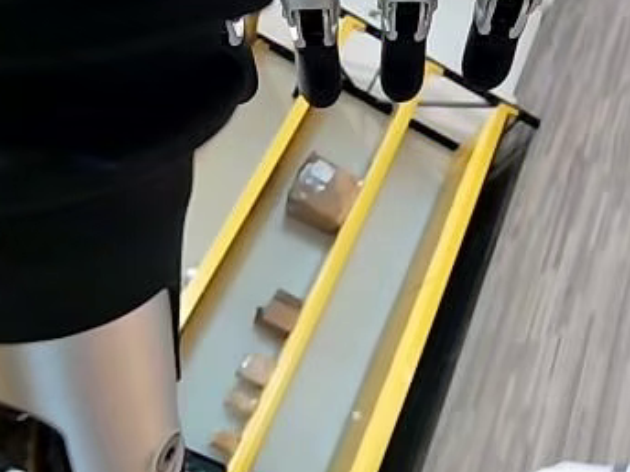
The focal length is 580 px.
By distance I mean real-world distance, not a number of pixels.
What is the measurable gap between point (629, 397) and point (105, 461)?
106.6 centimetres

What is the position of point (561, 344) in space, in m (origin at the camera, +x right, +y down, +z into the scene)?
(0.538, 0.238, 1.233)

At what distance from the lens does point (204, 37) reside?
0.068 m

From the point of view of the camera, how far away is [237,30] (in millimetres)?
76

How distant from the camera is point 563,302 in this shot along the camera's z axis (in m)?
1.294

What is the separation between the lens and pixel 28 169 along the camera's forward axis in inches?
2.53

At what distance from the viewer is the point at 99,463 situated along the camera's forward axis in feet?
0.332

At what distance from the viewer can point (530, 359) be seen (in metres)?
1.333

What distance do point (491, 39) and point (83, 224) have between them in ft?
0.403

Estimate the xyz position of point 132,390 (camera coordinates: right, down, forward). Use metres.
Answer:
(-0.028, 0.024, 0.097)

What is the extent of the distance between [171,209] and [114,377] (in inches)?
1.13

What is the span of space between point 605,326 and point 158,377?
118.6cm

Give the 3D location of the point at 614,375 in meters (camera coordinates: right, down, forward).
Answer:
(0.547, 0.257, 1.028)

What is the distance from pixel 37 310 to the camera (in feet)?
0.263

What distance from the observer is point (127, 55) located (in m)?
0.064

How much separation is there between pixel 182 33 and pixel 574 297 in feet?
4.399

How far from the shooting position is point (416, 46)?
0.568 ft

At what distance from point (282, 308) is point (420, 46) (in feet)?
5.982
